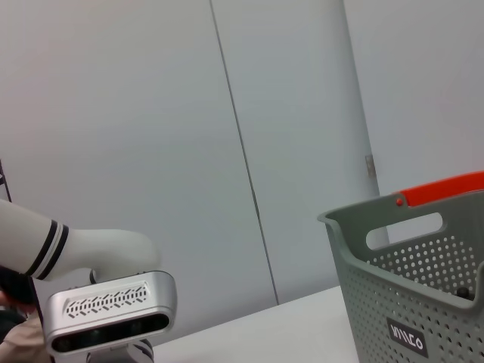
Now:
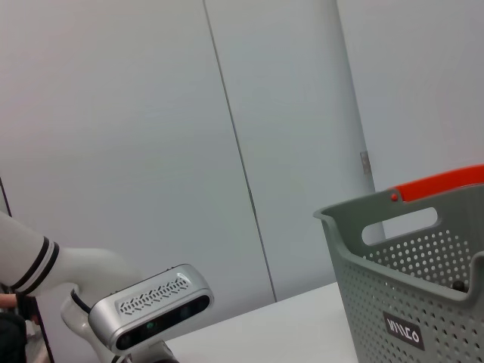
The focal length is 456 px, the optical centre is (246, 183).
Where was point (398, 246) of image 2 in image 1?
[402, 251]
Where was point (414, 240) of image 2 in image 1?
[419, 246]
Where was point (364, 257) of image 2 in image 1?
[367, 262]
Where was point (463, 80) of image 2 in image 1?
[470, 85]
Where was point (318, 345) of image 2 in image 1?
[320, 349]
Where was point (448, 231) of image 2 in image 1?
[453, 237]
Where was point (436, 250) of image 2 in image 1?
[441, 256]
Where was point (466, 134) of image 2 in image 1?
[473, 140]
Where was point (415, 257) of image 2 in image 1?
[419, 262]
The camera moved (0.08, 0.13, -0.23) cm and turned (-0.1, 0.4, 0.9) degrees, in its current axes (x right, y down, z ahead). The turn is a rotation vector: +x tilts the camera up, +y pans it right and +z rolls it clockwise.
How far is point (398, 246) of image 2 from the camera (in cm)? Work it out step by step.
Same point in image 1: (402, 251)
Lens distortion: small
Corrected for the turn = (402, 251) rotated by (0.1, -0.4, -0.9) degrees = (399, 248)
Parallax in y = 248 - 246 = 2 px, too small to triangulate
Estimated depth ~ 60.1 cm
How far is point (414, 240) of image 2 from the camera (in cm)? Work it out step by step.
Same point in image 1: (419, 246)
Lens distortion: small
Corrected for the turn = (419, 246) rotated by (0.1, -0.4, -0.9) degrees = (416, 242)
Parallax in x = 416 - 414 = 2 px, too small to triangulate
Estimated depth ~ 60.6 cm
